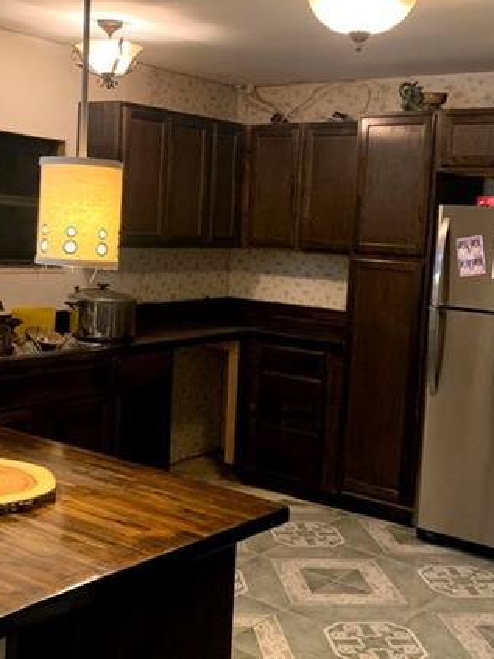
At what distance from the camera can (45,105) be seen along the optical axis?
4.56 m

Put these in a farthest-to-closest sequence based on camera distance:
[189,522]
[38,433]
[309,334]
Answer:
[309,334] > [38,433] > [189,522]

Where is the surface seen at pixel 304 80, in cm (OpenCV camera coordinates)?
(36, -156, 543)

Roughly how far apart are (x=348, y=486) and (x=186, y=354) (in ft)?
4.46

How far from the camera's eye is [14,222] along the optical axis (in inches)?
180

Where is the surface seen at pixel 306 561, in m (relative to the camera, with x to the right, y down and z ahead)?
(0.28, 1.09, 4.15)

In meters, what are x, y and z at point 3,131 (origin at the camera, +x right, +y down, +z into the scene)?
(-1.24, -1.01, 4.37)

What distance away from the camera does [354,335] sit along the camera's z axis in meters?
4.87

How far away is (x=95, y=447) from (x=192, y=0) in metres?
2.21

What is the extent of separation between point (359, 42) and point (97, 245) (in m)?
1.88

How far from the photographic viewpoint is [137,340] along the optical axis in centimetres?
467

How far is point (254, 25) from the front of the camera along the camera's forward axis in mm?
3925

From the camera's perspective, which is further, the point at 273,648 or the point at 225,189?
the point at 225,189

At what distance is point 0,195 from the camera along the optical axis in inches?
177

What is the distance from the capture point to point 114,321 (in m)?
4.45

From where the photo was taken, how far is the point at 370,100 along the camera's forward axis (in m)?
5.31

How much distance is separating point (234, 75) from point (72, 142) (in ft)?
4.04

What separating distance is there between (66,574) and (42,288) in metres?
3.26

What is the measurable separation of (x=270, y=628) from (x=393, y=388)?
5.62ft

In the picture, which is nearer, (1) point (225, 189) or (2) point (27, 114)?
(2) point (27, 114)

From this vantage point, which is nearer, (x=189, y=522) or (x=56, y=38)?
(x=189, y=522)

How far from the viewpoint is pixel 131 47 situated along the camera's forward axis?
3.96 m

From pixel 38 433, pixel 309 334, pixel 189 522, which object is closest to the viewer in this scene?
pixel 189 522
